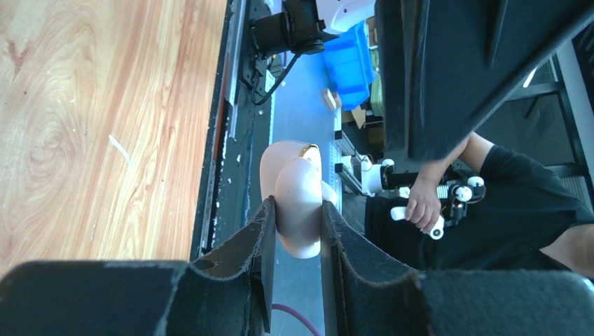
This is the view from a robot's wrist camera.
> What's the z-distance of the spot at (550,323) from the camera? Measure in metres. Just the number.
0.031
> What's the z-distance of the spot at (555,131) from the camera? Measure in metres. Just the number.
3.519
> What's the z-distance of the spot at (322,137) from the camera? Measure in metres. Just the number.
0.837
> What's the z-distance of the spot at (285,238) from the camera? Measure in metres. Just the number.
0.138
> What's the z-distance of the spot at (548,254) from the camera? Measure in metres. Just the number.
0.779
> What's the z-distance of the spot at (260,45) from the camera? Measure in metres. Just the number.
0.520
